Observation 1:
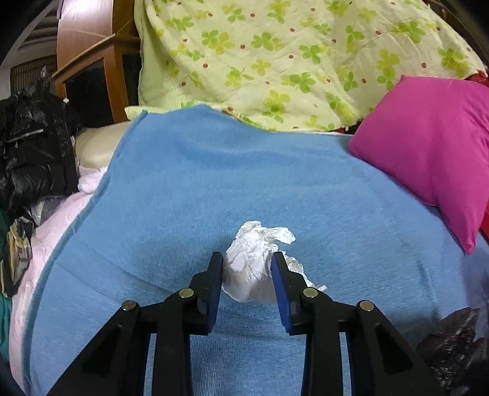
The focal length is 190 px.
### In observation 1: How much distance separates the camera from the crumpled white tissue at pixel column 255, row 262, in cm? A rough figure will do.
Its depth is about 11 centimetres.

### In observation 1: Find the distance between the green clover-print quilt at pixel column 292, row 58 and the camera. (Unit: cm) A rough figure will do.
I'd estimate 60 centimetres.

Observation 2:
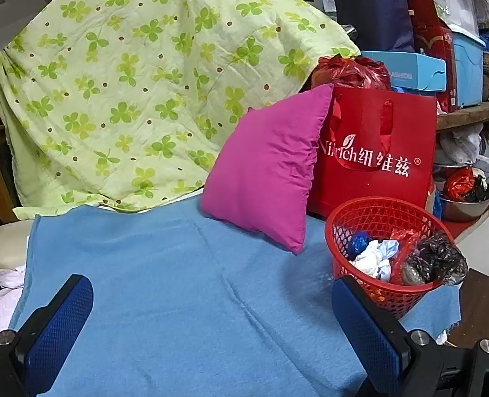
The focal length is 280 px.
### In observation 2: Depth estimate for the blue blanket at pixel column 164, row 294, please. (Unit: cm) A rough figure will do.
The depth is 54 centimetres.

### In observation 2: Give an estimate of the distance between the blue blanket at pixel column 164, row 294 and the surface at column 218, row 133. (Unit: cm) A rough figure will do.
Best guess: 73 centimetres.

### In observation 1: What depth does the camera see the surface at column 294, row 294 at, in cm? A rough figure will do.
Approximately 7 centimetres.

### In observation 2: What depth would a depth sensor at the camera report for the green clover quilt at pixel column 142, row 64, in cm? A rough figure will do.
Somewhere near 103 centimetres.

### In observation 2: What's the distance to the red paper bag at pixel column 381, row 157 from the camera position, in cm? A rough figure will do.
Roughly 54 centimetres from the viewpoint.

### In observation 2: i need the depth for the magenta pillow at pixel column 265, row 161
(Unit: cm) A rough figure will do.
Roughly 64 centimetres from the viewpoint.

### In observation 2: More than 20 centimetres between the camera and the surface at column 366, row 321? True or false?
False

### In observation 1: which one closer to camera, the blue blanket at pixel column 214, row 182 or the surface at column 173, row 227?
The surface at column 173, row 227.

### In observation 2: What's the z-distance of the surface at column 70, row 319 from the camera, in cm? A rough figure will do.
Looks like 8 centimetres.

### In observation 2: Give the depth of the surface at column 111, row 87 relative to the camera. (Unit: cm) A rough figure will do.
It's roughly 101 centimetres from the lens.

